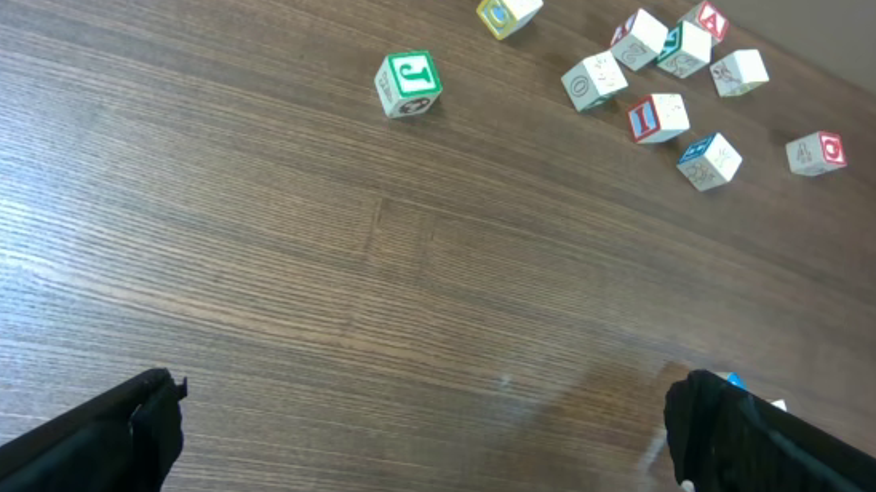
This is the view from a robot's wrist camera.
### If you number the objects in this photo along a horizontal line so that the green-faced cube at pixel [410, 90] gets a smaller number than the red-faced cube at pixel [814, 150], do you start counting from the right or left?
left

### If the arm adds an item to the right end of the row formed by the green-faced cube at pixel [410, 90] and the red-faced cube at pixel [814, 150], which one does it go next to, the green-faced cube at pixel [410, 90] or the red-faced cube at pixel [814, 150]?
the red-faced cube

